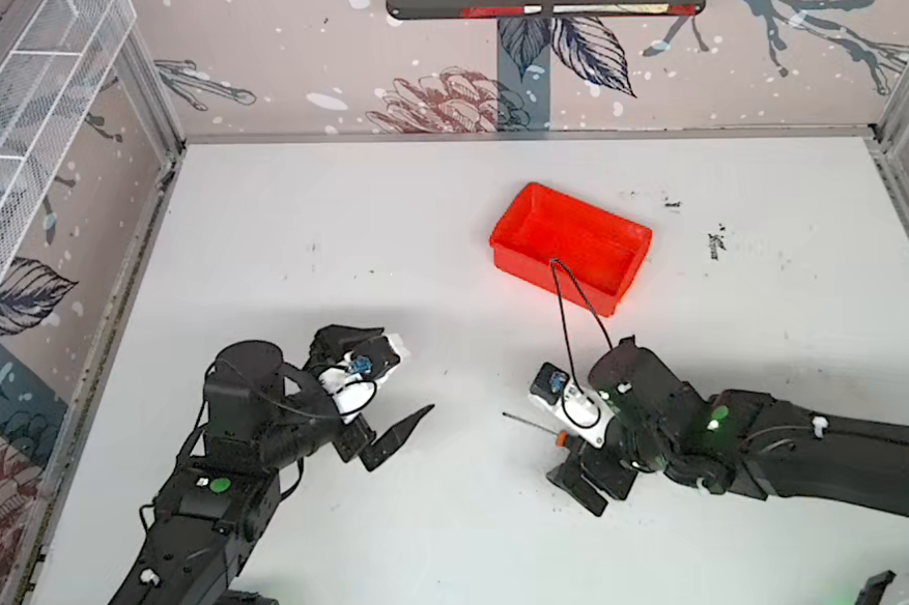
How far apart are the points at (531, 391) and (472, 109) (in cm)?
58.6
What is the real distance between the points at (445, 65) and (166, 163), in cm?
50.8
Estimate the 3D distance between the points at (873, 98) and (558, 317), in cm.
77.8
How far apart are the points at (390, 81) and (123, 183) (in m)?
0.45
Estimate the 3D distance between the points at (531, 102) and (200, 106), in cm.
53.9
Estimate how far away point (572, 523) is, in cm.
85.0
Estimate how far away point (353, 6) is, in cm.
110.5
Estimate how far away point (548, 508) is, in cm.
85.8
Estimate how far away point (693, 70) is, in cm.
119.9
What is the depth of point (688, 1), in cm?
91.7
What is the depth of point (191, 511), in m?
0.59
